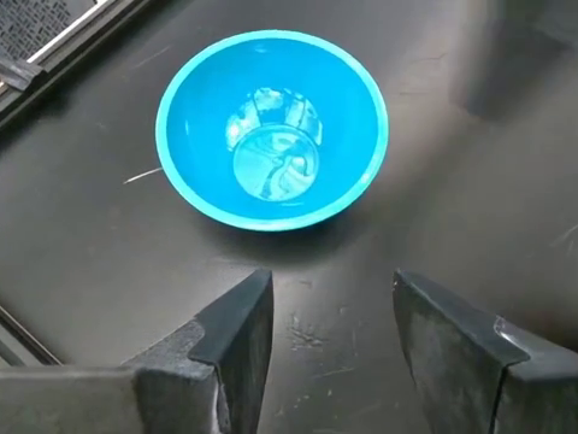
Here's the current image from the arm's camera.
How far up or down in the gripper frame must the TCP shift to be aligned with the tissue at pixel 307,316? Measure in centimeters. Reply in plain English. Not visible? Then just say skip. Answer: skip
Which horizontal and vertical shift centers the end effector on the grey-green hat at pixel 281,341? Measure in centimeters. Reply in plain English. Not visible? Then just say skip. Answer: skip
